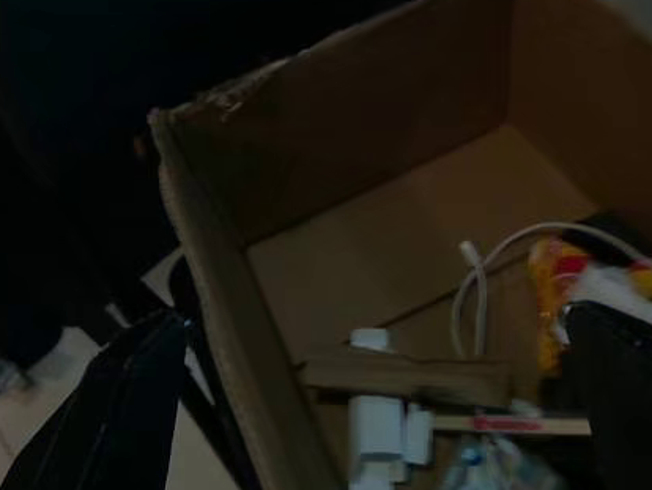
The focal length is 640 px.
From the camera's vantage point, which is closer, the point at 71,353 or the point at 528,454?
the point at 528,454

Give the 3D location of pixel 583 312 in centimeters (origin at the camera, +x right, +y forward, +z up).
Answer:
(4.1, 10.5, -1.1)

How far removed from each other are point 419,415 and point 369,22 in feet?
0.927

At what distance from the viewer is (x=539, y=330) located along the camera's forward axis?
0.469m

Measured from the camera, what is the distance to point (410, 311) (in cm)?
51.1

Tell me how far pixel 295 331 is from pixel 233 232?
10.2 cm

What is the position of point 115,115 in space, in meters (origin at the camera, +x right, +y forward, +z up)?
(-0.149, 0.454, 0.092)

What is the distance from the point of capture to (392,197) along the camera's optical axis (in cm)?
58.0

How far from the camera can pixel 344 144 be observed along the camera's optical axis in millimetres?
538

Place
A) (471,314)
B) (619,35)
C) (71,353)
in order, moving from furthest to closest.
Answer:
(71,353) > (471,314) > (619,35)

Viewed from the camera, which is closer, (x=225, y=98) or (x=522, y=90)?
(x=225, y=98)

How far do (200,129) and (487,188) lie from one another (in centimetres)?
25.0

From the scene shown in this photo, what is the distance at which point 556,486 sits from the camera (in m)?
0.398

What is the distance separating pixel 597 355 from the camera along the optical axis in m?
0.100

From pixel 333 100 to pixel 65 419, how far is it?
444mm

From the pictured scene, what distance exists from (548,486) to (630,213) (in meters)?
0.210

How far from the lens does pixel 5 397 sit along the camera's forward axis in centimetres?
107.9

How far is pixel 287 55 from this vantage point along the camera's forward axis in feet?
1.569

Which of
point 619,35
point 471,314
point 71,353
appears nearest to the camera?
point 619,35

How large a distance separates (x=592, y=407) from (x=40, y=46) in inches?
16.73

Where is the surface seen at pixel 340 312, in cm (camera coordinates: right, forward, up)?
(1.3, 52.6, -5.4)

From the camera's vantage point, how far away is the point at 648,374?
85 millimetres
